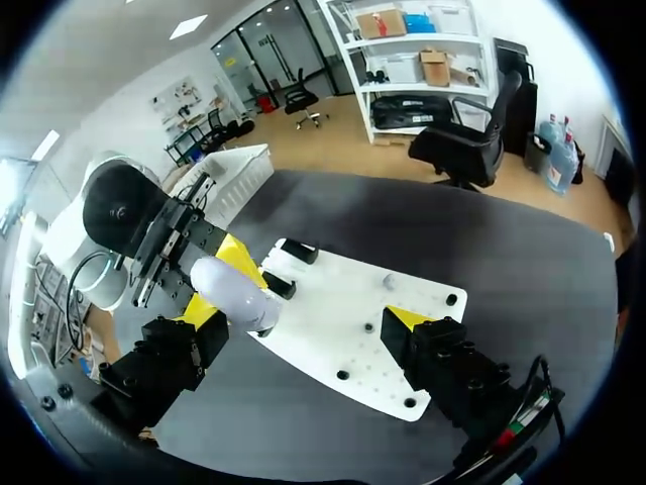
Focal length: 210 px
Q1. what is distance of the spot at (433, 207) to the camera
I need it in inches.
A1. 11.6 in

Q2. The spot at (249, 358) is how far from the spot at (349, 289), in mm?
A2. 166 mm

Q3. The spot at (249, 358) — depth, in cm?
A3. 25.0 cm

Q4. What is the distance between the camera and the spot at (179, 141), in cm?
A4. 304.0 cm

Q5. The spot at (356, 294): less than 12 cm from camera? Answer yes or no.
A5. No

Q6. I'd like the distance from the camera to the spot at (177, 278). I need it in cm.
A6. 13.7 cm

